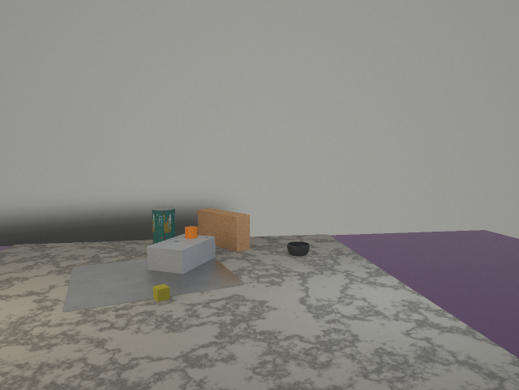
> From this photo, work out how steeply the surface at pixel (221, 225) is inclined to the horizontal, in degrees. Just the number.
90
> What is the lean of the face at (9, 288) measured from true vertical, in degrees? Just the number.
90
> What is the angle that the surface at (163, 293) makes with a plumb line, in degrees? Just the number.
1
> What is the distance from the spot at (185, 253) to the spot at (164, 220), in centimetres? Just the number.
24
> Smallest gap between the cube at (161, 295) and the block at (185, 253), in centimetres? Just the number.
13
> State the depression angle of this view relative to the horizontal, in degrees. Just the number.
6
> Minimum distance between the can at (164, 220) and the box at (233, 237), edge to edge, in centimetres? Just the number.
9
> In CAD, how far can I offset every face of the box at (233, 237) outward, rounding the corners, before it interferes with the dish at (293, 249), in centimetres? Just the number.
11
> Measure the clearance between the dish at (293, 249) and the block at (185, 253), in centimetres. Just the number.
20
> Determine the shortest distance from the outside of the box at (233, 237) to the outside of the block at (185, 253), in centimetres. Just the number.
8
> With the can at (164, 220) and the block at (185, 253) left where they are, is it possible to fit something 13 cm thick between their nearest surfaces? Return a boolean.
False
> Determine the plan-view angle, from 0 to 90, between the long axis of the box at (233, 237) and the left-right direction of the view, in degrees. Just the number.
48
